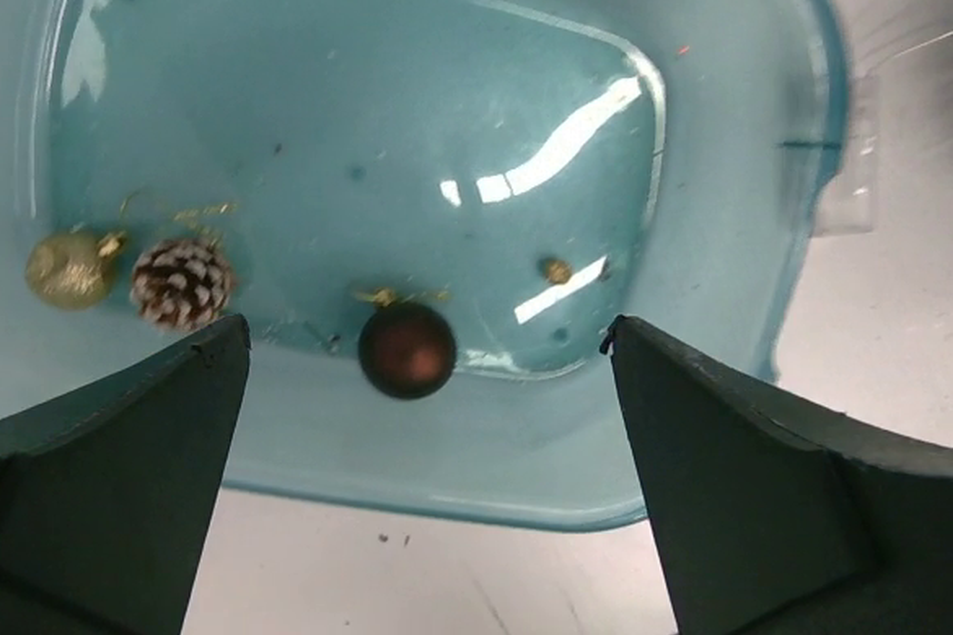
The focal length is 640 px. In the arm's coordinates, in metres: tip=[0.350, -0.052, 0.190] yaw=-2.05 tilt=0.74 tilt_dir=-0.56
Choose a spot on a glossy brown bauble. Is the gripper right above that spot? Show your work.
Glossy brown bauble: pixel (408, 345)
Where the gripper would land: (410, 240)
Offset right in the image ~ -0.002 m
Offset up in the image ~ -0.043 m
Image right, in the arm's axes = (cos(yaw), sin(yaw)) = (cos(-2.05), sin(-2.05)) = (-0.461, -0.887)
Image up, in the arm's axes = (-sin(yaw), cos(yaw)) = (0.887, -0.461)
Move = offset right * image right + offset up * image up = -0.002 * (-0.461, -0.887) + (-0.043) * (0.887, -0.461) = (-0.037, 0.022) m
Target = tip + move = (0.350, -0.052) + (-0.037, 0.022) = (0.313, -0.030) m
Length of the move = sqrt((-0.037)**2 + 0.022**2) = 0.043 m
Lined up (within 0.02 m)? 0.043 >= 0.02, so no
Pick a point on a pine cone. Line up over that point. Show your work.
Pine cone: pixel (183, 279)
Where the gripper would land: (410, 240)
Offset right in the image ~ -0.101 m
Offset up in the image ~ -0.011 m
Image right, in the arm's axes = (cos(yaw), sin(yaw)) = (cos(-2.05), sin(-2.05)) = (-0.461, -0.887)
Image up, in the arm's axes = (-sin(yaw), cos(yaw)) = (0.887, -0.461)
Move = offset right * image right + offset up * image up = -0.101 * (-0.461, -0.887) + (-0.011) * (0.887, -0.461) = (0.037, 0.095) m
Target = tip + move = (0.350, -0.052) + (0.037, 0.095) = (0.387, 0.043) m
Length of the move = sqrt(0.037**2 + 0.095**2) = 0.102 m
Lined up before the move (within 0.02 m)? 0.102 >= 0.02, so no
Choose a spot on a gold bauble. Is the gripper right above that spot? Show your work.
Gold bauble: pixel (70, 267)
Where the gripper would land: (410, 240)
Offset right in the image ~ -0.155 m
Offset up in the image ~ -0.007 m
Image right, in the arm's axes = (cos(yaw), sin(yaw)) = (cos(-2.05), sin(-2.05)) = (-0.461, -0.887)
Image up, in the arm's axes = (-sin(yaw), cos(yaw)) = (0.887, -0.461)
Move = offset right * image right + offset up * image up = -0.155 * (-0.461, -0.887) + (-0.007) * (0.887, -0.461) = (0.065, 0.141) m
Target = tip + move = (0.350, -0.052) + (0.065, 0.141) = (0.415, 0.089) m
Length of the move = sqrt(0.065**2 + 0.141**2) = 0.155 m
Lined up (within 0.02 m)? 0.155 >= 0.02, so no
